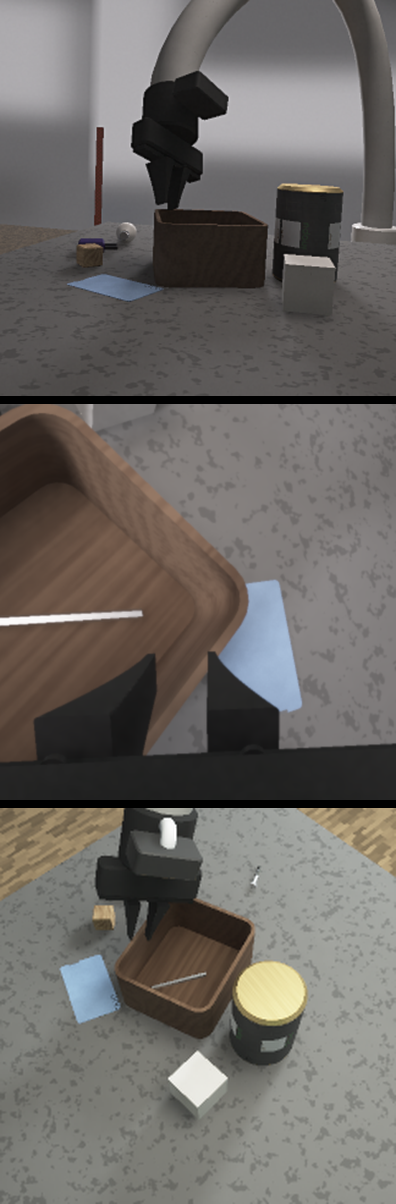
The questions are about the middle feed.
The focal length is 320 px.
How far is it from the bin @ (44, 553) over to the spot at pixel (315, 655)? 18.3 cm
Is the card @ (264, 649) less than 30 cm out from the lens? Yes
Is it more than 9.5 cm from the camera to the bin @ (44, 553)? Yes
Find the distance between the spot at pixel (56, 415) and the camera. 12.2 cm
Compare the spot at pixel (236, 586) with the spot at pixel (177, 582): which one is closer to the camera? The spot at pixel (236, 586)
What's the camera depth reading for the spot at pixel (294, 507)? 23.5 cm
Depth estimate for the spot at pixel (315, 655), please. 22.9 cm
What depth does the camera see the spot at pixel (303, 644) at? 22.7 cm
